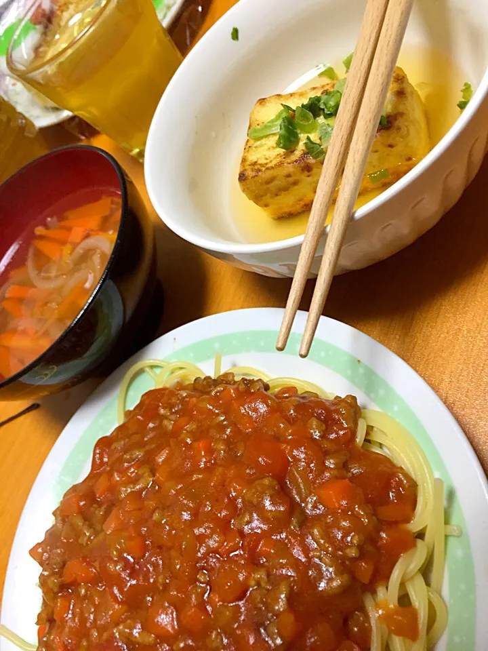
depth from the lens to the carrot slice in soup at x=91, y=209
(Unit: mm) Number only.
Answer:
388
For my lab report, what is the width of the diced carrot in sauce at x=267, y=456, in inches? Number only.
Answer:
0.5
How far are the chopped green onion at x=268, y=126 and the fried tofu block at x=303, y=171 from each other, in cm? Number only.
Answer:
2.8
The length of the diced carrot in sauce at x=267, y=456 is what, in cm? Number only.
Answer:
1.7
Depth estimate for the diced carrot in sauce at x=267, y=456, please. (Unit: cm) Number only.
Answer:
30.3
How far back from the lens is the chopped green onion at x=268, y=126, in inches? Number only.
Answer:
13.7
